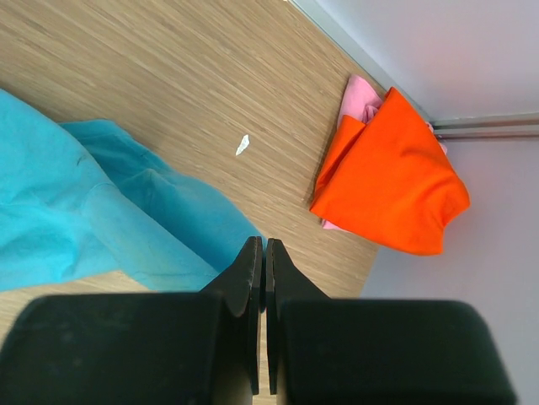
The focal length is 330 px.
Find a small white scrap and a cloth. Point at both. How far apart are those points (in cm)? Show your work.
Small white scrap: pixel (244, 143), depth ≈ 41.0 cm
Cloth: pixel (388, 187), depth ≈ 45.0 cm
Difference in the image plane ≈ 20.1 cm
Depth difference = 45.0 − 41.0 = 4.0 cm
Distance = √(difference in the image plane² + depth difference²) = √(20.1² + 4.0²) = 20.5 cm
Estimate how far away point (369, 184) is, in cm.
44.7
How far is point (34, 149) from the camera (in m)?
0.266
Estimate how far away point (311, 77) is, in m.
0.444
